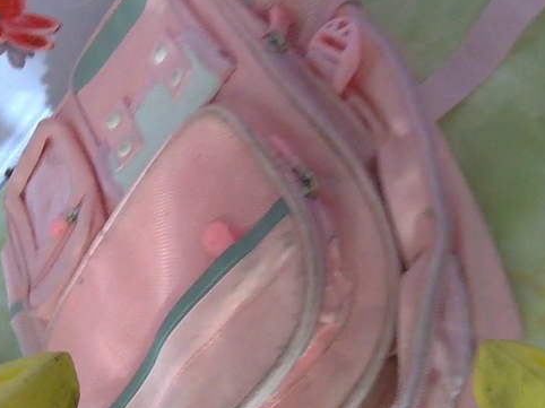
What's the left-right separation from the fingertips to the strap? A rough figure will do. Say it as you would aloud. One hundred thirty millimetres to the right.
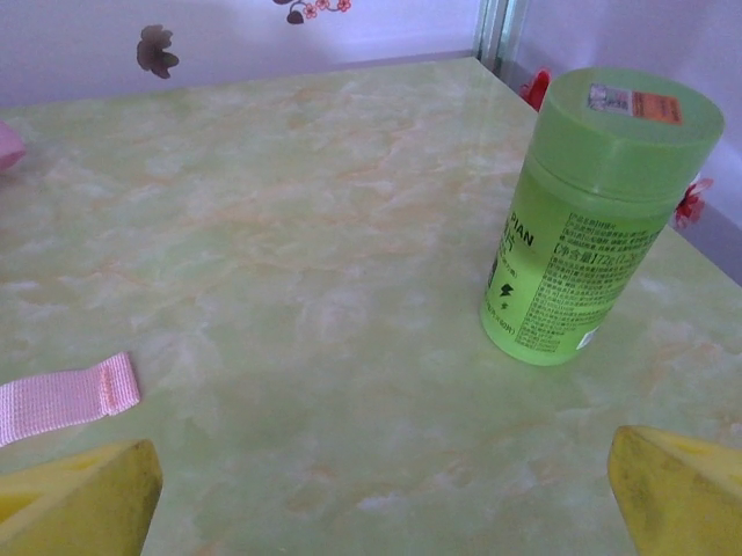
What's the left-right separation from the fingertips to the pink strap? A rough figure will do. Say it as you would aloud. One hundred twenty-three millimetres to the left.
